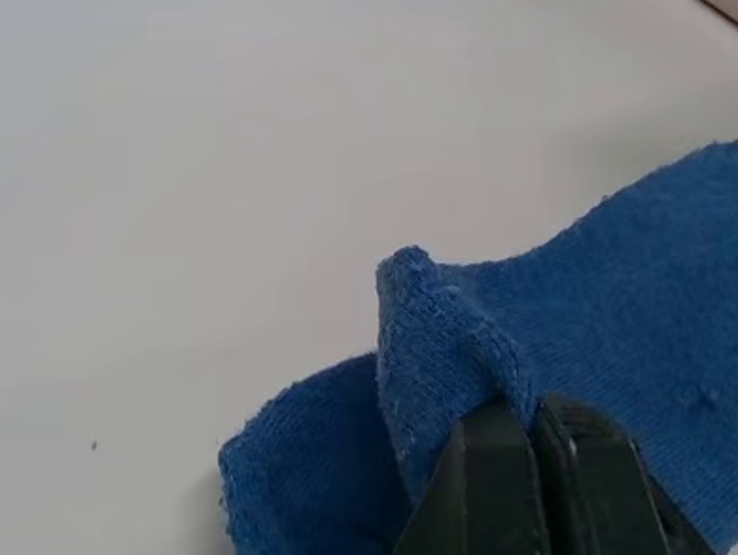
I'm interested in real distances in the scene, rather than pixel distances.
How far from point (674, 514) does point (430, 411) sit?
36 millimetres

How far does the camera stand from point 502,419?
84 millimetres

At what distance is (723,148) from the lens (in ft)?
0.55

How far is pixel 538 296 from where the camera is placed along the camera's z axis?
0.448 ft

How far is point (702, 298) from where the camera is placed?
137mm

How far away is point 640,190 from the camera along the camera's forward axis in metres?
0.16

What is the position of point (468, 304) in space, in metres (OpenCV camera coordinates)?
(0.014, 0.004, 0.102)

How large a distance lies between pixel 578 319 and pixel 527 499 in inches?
2.87

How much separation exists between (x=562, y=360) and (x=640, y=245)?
0.03m

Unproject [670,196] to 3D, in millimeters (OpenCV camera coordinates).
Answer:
(63, -17, 153)

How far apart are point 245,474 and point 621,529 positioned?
2.77 inches

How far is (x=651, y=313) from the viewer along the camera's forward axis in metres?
0.13

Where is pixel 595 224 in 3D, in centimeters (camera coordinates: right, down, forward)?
(4.5, -1.1, 14.8)

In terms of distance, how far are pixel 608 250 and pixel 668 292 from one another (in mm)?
14

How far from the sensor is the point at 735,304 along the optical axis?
136 mm

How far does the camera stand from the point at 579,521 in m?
0.06

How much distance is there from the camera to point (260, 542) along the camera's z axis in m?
0.11

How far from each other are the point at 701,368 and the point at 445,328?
0.06 meters
